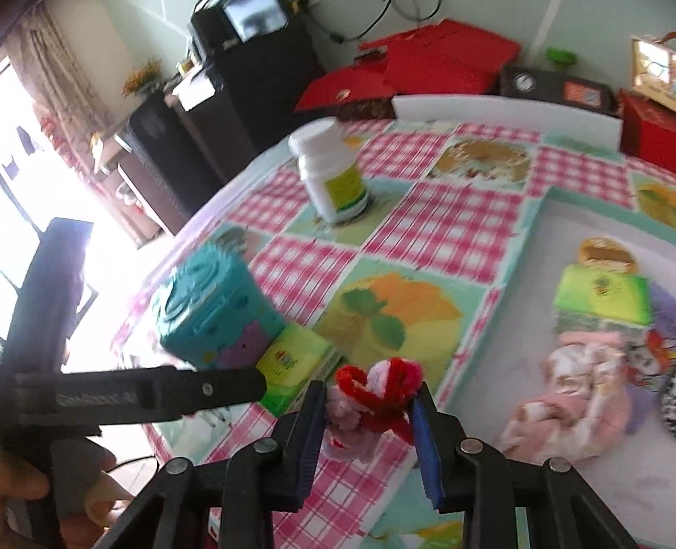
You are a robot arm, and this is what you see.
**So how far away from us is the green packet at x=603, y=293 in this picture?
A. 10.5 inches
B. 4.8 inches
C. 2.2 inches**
B.

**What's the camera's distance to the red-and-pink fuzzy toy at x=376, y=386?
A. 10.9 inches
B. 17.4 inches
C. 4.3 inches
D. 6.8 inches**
C.

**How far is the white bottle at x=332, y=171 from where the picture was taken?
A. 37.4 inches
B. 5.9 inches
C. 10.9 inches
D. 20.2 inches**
C.

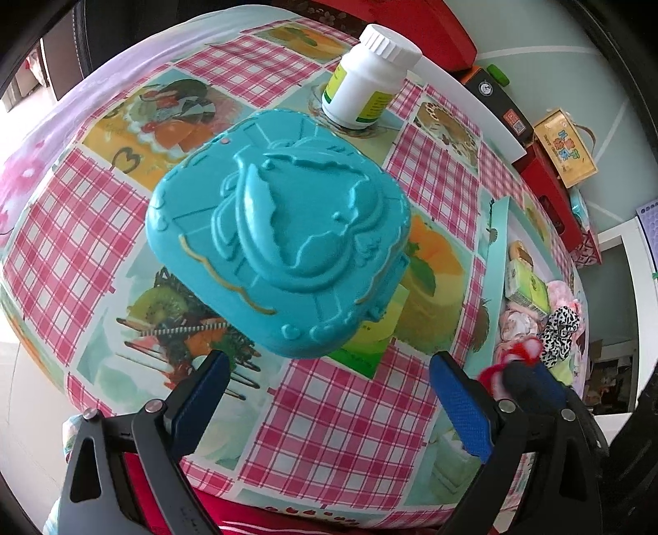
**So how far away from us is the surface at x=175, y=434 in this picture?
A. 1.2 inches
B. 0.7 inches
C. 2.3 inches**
C.

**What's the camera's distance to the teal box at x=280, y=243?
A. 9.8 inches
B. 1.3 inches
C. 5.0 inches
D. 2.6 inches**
D.

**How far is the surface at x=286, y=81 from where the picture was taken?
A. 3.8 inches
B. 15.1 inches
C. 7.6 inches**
C.

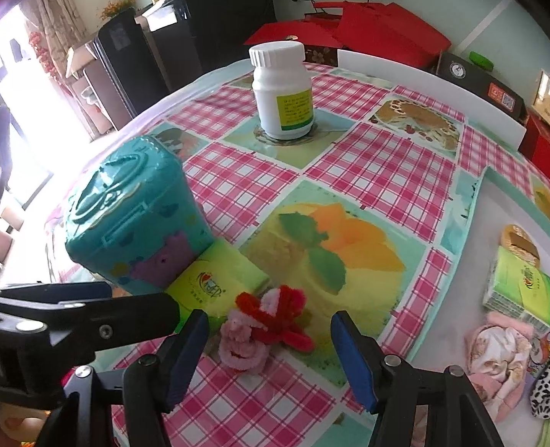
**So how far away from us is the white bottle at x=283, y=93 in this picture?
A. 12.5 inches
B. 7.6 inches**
B.

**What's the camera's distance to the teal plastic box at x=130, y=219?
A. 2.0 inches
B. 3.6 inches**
B.

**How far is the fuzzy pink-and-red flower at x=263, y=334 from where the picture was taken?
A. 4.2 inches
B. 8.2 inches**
A.

